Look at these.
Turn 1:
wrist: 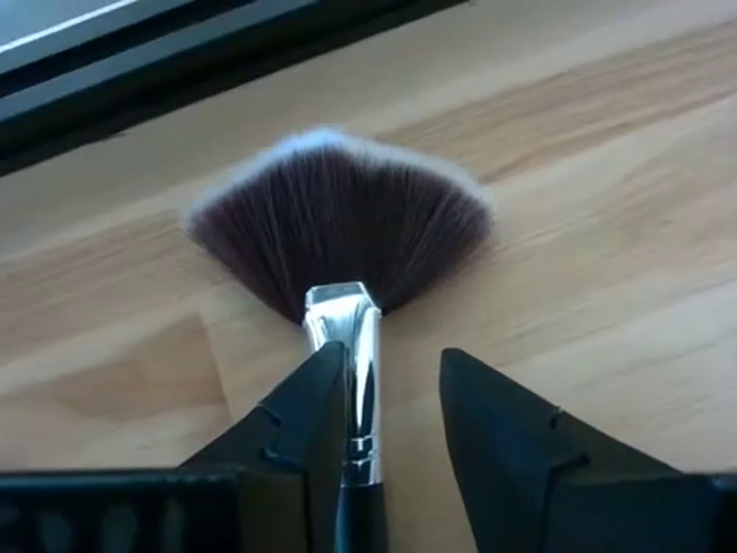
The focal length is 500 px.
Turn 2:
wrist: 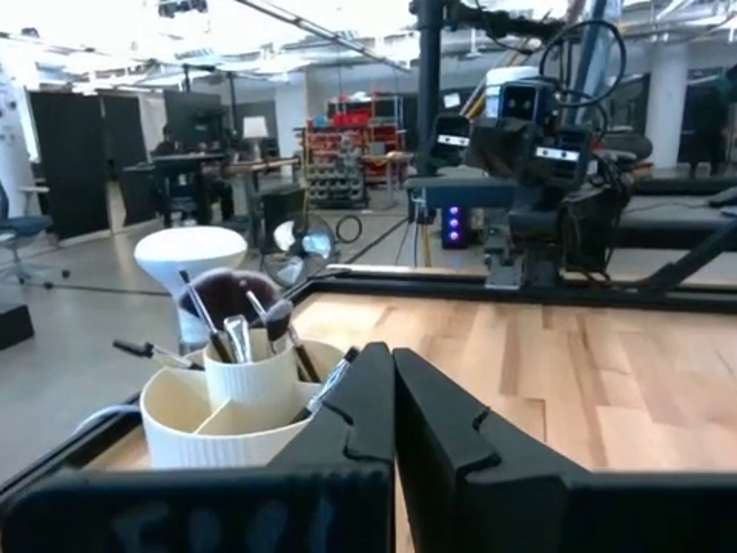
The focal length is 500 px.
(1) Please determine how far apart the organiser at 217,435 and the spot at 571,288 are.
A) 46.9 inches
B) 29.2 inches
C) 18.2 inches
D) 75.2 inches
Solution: C)
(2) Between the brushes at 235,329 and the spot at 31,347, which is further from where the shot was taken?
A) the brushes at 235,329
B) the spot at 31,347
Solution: B)
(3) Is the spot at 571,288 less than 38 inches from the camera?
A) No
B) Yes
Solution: B)
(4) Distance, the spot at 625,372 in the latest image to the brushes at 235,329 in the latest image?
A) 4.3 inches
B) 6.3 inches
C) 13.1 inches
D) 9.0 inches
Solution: C)
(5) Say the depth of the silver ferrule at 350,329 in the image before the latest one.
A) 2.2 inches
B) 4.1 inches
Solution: B)
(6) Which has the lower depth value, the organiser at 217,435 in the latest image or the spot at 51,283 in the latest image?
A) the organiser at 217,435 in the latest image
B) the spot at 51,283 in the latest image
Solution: A)
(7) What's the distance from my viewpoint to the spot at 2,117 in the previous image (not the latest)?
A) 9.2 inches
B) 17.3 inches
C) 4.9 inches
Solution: C)
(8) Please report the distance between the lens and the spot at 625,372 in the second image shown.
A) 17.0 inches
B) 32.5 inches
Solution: A)
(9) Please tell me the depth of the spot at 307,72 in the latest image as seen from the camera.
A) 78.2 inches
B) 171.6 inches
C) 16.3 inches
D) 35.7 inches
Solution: B)
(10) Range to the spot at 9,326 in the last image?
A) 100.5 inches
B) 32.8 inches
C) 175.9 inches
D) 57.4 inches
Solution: A)
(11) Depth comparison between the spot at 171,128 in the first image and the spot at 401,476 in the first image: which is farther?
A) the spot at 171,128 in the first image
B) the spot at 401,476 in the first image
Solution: A)
